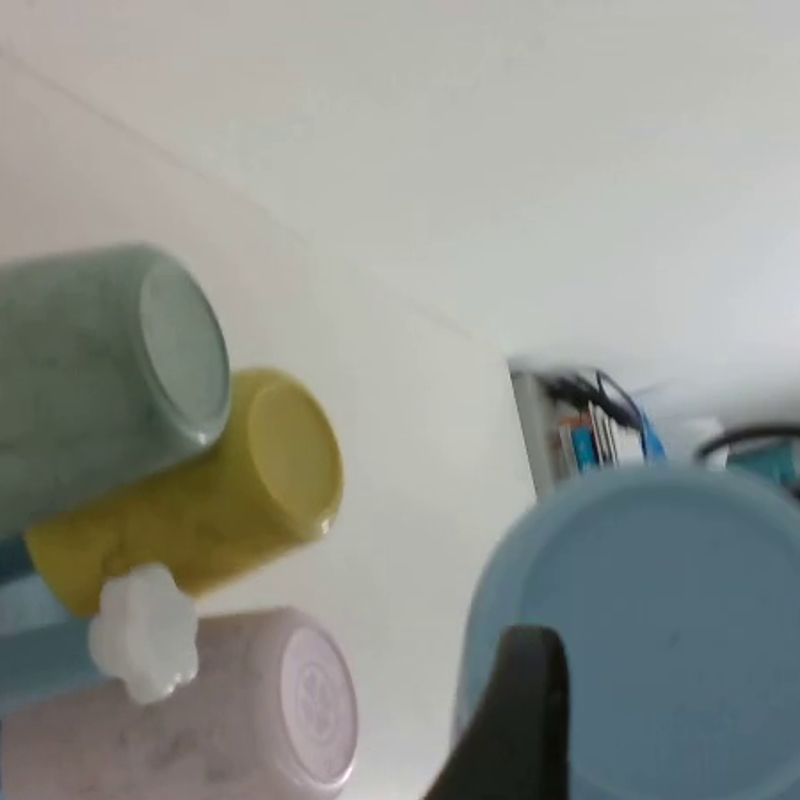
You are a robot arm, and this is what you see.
Question: Putting the pale green cup at x=43, y=390 into the spot the yellow cup at x=201, y=500 currently occupies means moving it which way in the image, left or right?
[1] left [2] right
Answer: 2

Question: In a top-to-bottom list of what's in the photo, would the white flower knob be placed ahead of the yellow cup at x=201, y=500?
[1] yes [2] no
Answer: 2

Question: To slide the pale green cup at x=43, y=390 toward the yellow cup at x=201, y=500, which way should I push it, right or left, from the camera's view?
[1] right [2] left
Answer: 1

